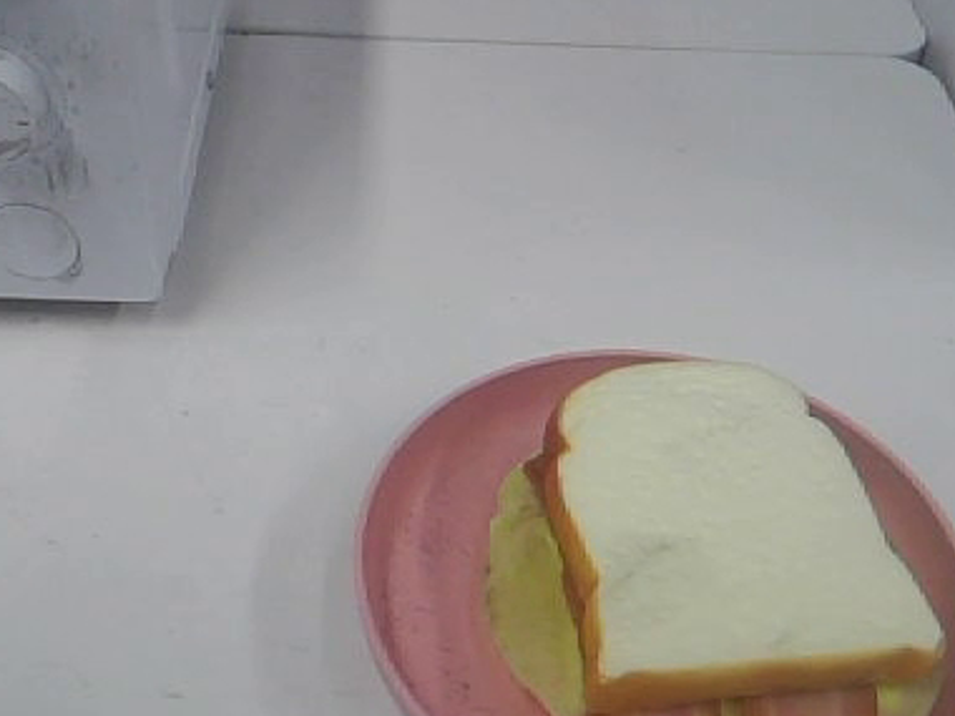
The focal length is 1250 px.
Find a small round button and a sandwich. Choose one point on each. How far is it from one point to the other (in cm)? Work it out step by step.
Small round button: at (33, 239), depth ≈ 48.8 cm
Sandwich: at (720, 634), depth ≈ 37.5 cm
Offset in the image plane ≈ 28.1 cm
Depth offset = 48.8 - 37.5 = 11.3 cm
Straight-line distance = sqrt(offset in the image plane^2 + depth offset^2) = sqrt(28.1^2 + 11.3^2) = 30.3 cm
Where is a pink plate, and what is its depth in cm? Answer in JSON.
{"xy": [431, 503], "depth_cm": 45.5}
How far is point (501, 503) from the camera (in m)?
0.45
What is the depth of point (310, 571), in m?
0.45
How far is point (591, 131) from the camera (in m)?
0.64
